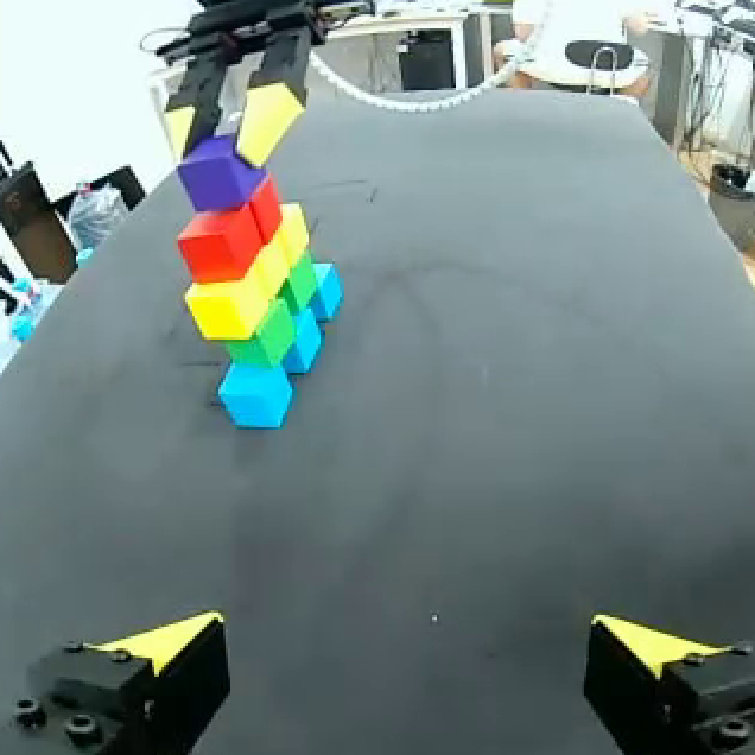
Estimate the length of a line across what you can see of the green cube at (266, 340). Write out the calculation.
Physical span ≈ 3.8 cm
Endpoints: (243, 362), (292, 317)
Span in the image = √((292 − 243)² + (362 − 317)²) = 67 px
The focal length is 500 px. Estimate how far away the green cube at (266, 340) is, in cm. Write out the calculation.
Depth = focal length × physical span / span in the image = 500 × 3.8 / 67 = 28.4 cm
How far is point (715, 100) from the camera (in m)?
1.710
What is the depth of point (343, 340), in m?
0.330
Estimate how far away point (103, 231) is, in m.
1.692
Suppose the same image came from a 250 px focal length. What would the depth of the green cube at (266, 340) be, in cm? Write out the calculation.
Depth = focal length × physical span / span in the image = 250 × 3.8 / 67 = 14.2 cm
